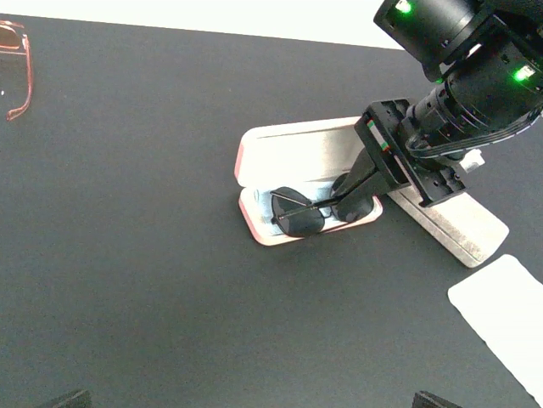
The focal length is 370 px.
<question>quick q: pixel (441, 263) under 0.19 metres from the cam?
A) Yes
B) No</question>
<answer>B</answer>
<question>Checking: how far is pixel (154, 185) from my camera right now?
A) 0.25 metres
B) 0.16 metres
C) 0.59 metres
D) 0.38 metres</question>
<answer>D</answer>
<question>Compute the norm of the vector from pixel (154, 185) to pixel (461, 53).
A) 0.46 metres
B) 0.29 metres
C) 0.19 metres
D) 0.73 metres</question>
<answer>B</answer>
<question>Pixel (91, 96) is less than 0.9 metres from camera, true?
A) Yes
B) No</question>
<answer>A</answer>
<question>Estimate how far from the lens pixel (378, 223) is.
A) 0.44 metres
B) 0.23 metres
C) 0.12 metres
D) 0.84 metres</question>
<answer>A</answer>
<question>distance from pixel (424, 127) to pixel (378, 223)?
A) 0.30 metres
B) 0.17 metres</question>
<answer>B</answer>
